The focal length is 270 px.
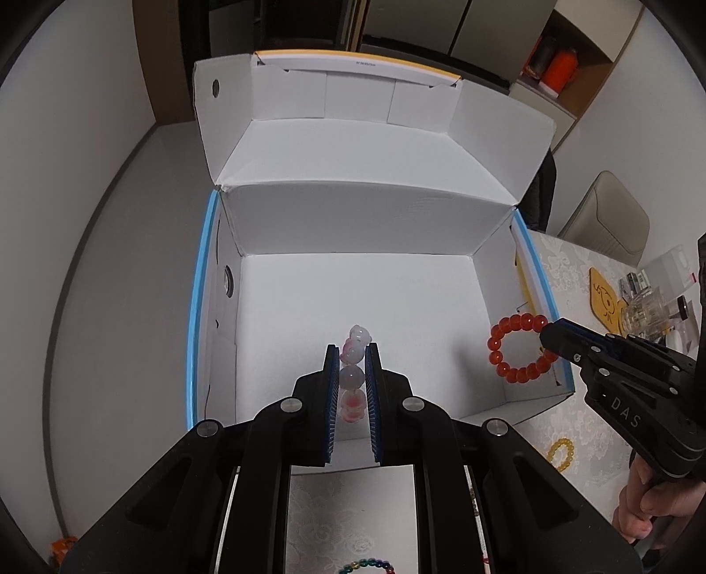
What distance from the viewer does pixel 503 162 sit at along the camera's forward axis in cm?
28.8

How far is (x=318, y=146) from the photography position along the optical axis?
282mm

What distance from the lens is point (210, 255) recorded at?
196mm

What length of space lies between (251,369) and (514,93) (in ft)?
4.539

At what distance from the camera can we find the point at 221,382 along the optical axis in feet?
0.692

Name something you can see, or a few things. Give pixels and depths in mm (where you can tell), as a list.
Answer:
- open white cardboard box [353, 287]: 324 mm
- pale pink bead bracelet [353, 375]
- yellow bead bracelet [561, 455]

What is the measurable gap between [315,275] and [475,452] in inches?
11.01

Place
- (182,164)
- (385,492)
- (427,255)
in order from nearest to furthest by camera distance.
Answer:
(385,492) < (427,255) < (182,164)

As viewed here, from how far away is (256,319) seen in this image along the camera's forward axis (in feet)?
0.946

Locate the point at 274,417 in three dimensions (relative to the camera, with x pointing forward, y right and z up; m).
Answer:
(0.070, -0.022, -0.037)

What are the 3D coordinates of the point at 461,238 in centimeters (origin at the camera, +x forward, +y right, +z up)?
(33.2, 14.7, 6.9)

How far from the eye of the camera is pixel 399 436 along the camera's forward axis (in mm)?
69

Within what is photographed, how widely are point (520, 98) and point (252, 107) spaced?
3.941 ft

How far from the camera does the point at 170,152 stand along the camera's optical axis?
1.368 metres

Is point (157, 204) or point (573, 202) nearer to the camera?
point (573, 202)

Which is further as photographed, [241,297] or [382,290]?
[382,290]

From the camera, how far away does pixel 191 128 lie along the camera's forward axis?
1.500m

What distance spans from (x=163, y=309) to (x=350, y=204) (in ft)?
3.631
